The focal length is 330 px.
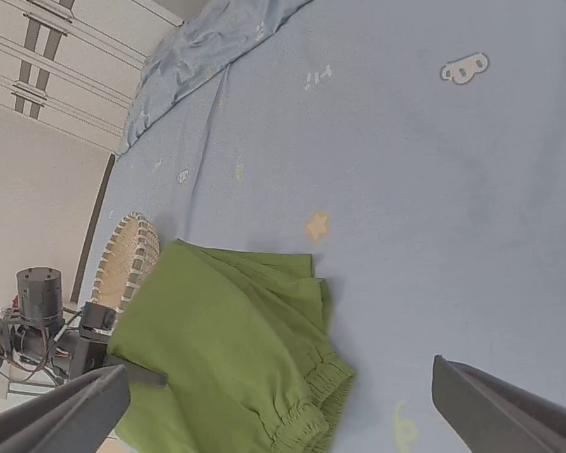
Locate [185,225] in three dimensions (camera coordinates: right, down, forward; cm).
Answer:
(-19.6, 0.0, 64.1)

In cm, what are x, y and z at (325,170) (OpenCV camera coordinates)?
(5.4, -7.0, 40.6)

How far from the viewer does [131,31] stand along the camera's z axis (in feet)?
4.221

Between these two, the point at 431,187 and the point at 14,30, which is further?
the point at 14,30

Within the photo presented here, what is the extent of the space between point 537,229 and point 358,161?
0.672 feet

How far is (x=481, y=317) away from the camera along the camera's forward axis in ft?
0.765

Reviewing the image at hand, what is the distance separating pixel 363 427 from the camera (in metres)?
0.273

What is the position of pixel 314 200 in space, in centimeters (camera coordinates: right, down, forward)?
(4.0, -3.2, 40.5)

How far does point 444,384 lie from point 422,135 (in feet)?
0.950

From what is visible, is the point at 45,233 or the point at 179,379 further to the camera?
the point at 45,233

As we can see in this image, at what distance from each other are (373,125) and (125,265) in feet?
2.259

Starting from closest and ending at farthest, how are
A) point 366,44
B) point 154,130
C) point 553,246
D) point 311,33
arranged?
point 553,246 → point 366,44 → point 311,33 → point 154,130

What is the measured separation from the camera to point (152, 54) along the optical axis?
1285 millimetres

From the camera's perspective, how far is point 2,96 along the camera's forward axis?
5.693 ft

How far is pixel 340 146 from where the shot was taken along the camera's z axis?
400mm

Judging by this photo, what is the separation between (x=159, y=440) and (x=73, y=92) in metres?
2.114

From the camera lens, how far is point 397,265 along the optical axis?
0.987 feet

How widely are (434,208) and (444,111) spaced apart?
0.105 metres

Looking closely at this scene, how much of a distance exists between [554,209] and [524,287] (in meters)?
0.065

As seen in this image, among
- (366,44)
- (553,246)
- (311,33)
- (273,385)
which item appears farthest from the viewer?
(311,33)

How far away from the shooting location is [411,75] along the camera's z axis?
34.7 cm

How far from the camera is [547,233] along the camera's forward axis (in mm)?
212

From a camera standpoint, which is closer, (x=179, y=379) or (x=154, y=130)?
(x=179, y=379)
